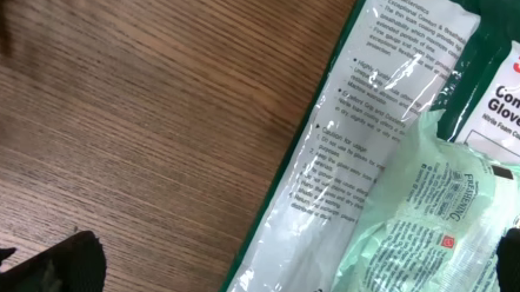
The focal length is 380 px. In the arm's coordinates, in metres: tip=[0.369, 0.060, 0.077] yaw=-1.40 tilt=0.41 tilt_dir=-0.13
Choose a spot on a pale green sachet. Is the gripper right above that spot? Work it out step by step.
Pale green sachet: pixel (450, 198)
Spot straight below the gripper: (277, 176)
Error right in the picture ≈ 0.065 m
Error up in the picture ≈ -0.001 m
Picture right, in the arm's axes = (cos(yaw), sin(yaw)) = (cos(-1.40), sin(-1.40)) = (0.170, -0.985)
Picture up, in the arm's axes = (-sin(yaw), cos(yaw)) = (0.985, 0.170)
Move = error right * picture right + error up * picture up = 0.065 * (0.170, -0.985) + (-0.001) * (0.985, 0.170) = (0.010, -0.064) m
New position = tip + move = (0.369, 0.060) + (0.010, -0.064) = (0.379, -0.004) m
Length of the move = sqrt(0.010^2 + (-0.064)^2) = 0.065 m
Lined up (within 0.02 m)? 0.065 >= 0.02, so no
